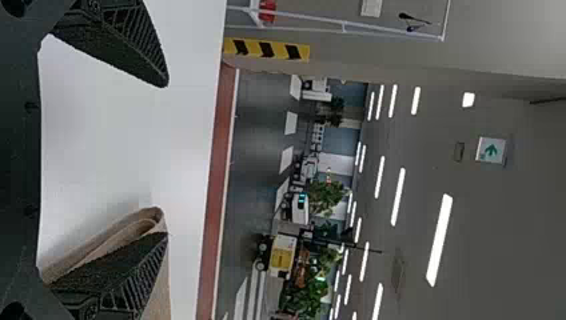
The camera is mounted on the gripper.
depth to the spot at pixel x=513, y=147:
2.63 m.
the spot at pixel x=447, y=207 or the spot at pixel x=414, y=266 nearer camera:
The spot at pixel x=447, y=207.
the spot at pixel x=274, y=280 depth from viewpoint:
7.73 m.
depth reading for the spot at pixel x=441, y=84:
2.30 m.
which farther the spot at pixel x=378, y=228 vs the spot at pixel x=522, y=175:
The spot at pixel x=378, y=228.
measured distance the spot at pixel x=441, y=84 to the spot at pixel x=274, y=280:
6.84 m.
